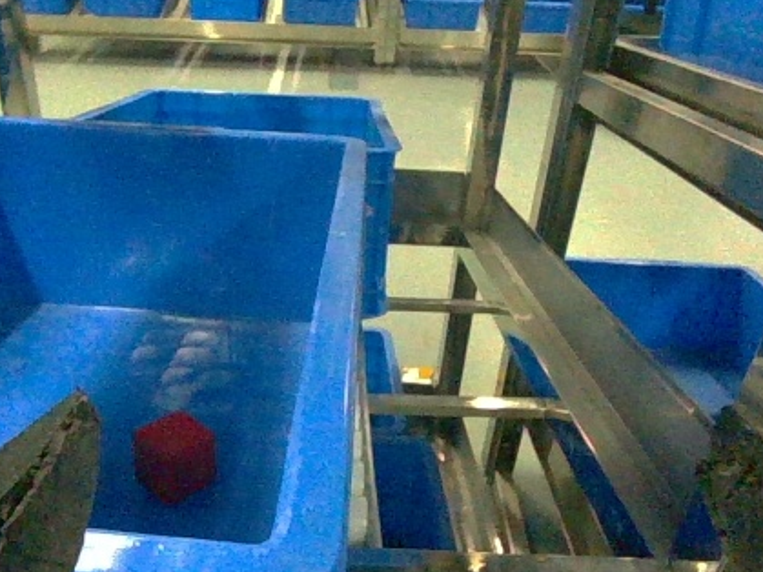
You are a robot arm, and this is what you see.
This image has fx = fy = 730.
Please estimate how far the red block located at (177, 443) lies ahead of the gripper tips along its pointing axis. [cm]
23.5 cm
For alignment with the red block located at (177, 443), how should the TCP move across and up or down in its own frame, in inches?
4.2 in to the left; 9.3 in down
